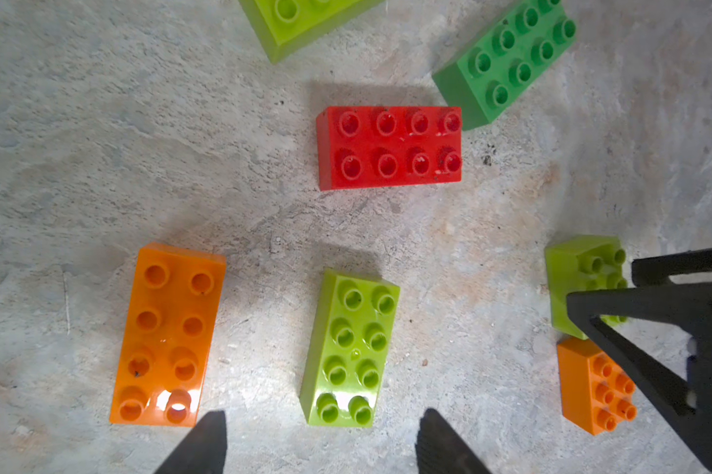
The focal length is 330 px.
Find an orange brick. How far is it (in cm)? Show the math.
Location: (180, 276)
Endpoints: (150, 425), (184, 249)
Span in pixels = √((184 − 150)² + (425 − 249)²) = 179 px
Actual span ≈ 6.2 cm
Distance = focal length × actual span / span in pixels = 330 × 6.2 / 179 = 11.4 cm
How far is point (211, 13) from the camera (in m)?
0.13
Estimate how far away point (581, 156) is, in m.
0.19
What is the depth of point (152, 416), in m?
0.12
